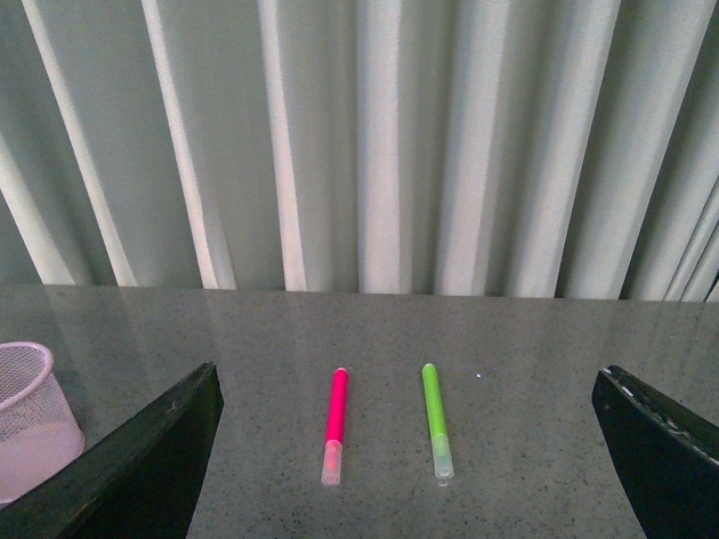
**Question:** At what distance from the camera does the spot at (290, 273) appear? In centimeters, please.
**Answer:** It's 66.4 cm away.

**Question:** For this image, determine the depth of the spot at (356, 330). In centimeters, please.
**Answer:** 58.0 cm, roughly.

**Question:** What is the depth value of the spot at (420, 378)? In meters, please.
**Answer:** It's 0.496 m away.

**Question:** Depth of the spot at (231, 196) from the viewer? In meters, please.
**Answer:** 0.628 m.

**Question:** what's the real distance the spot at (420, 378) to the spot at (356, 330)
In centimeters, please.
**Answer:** roughly 11.8 cm

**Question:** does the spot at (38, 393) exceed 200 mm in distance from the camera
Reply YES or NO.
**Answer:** YES

